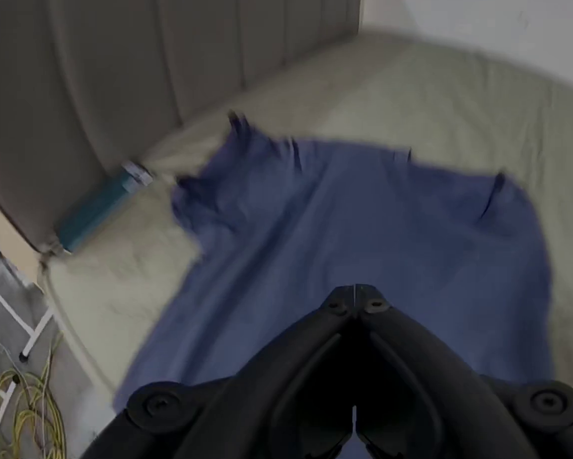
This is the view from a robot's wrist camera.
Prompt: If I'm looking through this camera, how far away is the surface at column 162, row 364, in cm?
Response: Around 21.6 centimeters.

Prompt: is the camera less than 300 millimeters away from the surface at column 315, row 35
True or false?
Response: False.

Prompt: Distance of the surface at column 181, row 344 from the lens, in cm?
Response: Around 22.3 centimeters.

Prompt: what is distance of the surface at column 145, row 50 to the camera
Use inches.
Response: Around 11.9 inches.

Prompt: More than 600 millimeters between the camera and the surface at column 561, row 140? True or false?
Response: False.

